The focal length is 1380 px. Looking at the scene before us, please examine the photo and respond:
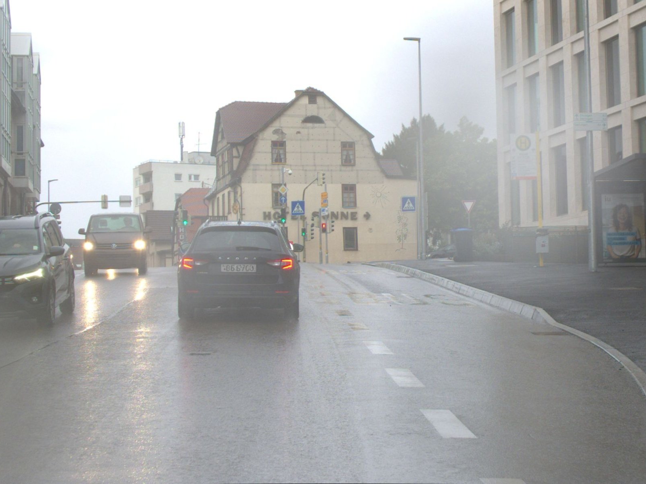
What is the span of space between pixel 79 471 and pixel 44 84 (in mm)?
51830

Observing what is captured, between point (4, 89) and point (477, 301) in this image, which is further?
point (4, 89)

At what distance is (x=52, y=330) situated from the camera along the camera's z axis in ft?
64.3

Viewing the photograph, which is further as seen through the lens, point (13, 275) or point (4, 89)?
point (4, 89)

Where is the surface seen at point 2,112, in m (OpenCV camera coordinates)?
(-10.89, -4.37, 47.02)

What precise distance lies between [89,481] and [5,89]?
4058cm

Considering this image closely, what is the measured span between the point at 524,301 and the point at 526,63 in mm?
45332

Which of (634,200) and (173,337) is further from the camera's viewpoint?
(634,200)

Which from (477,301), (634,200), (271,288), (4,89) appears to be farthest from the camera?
(4,89)

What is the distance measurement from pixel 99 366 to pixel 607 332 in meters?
7.50

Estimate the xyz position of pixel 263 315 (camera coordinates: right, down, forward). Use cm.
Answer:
(-83, 102, 1932)

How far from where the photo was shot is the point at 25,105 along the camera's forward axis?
49.9 m

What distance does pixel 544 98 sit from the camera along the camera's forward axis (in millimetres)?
66499

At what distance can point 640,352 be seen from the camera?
1569 cm

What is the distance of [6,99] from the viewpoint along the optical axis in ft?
154

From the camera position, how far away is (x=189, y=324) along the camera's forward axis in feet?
63.4

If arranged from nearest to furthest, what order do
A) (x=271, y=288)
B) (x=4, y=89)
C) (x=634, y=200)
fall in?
(x=271, y=288)
(x=634, y=200)
(x=4, y=89)

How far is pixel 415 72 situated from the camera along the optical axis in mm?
68882

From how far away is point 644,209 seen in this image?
36.6 m

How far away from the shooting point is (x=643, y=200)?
120 feet

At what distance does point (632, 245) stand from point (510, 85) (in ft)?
111

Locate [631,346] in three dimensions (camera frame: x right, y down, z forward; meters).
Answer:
(3.71, 1.25, 16.64)

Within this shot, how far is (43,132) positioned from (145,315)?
3802cm
